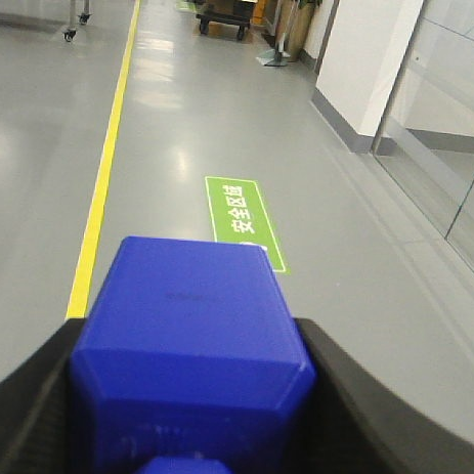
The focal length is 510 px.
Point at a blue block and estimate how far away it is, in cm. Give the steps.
Position in the image: (190, 365)
Edges: (71, 364), (310, 363)
Size in the image = sqrt((310 - 71)^2 + (364 - 363)^2) = 239 px
Real size: about 4.4 cm
Depth = focal length * real size / size in the image = 510 * 4.4 / 239 = 9.4 cm
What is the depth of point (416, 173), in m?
2.665
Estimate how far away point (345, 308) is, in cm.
180.2
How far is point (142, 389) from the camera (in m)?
0.089
